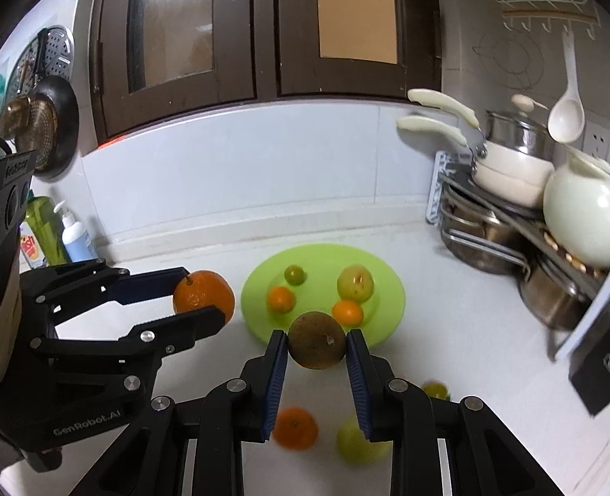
[request] Tell me how far into the scene the brown round fruit @ (317, 344) sits, measured from the camera. Round it. Don't use digits.
[reply] ten centimetres
[request] Guess how far the large yellow-green fruit @ (355, 283) is from the lens. Round it. Don't use digits.
[reply] thirty-one centimetres
[request] I need to know which of the surface at (278, 211) and the surface at (329, 376) is farther from the camera.
[reply] the surface at (278, 211)
[request] Is the camera closer to the surface at (531, 263) than to the surface at (404, 113)?
[reply] yes
[request] Along the optical axis, what's the offset from the surface at (379, 410) to the surface at (188, 116)? Round it. Don't use digits.
[reply] thirty-three centimetres
[request] If I drew a straight line from the brown round fruit @ (317, 344) to the surface at (188, 116), how long would it be? Round it. Don't use digits.
[reply] forty-six centimetres
[request] I'm checking: the surface at (234, 179) further than 90 centimetres from the camera?
[reply] no
